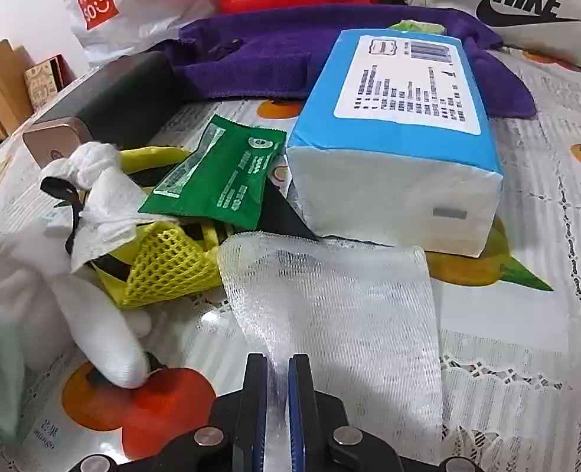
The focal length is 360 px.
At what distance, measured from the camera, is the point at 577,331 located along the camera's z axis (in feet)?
0.40

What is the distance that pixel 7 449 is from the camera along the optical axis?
116 millimetres

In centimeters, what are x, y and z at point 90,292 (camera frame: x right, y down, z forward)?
(-8.6, 2.3, 13.9)

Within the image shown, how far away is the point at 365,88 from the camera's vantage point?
0.16 meters

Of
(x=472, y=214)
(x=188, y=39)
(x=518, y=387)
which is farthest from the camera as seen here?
(x=188, y=39)

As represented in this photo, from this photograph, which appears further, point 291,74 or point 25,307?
point 291,74

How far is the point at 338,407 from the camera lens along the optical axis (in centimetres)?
9.1

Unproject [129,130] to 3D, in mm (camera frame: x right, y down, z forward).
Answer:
(-127, -87, 262)

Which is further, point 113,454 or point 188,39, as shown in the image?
point 188,39

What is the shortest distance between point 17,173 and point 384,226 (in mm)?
379

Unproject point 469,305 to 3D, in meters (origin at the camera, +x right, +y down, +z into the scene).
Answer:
(0.078, 0.029, 0.142)

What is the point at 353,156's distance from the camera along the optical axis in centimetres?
13.8

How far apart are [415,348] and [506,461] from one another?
6.0 cm

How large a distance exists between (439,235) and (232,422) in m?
0.12

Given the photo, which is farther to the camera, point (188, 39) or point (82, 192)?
point (188, 39)

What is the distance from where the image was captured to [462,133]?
0.13 meters

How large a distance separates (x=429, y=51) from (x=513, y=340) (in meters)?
0.17

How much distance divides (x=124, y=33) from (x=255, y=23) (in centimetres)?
21.2

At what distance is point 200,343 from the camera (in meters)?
0.15

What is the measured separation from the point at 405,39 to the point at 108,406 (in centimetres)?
27.0

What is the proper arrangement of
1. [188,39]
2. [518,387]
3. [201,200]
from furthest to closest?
1. [188,39]
2. [201,200]
3. [518,387]

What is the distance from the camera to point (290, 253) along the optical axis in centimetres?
15.9

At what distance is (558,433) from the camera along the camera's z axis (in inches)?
3.80
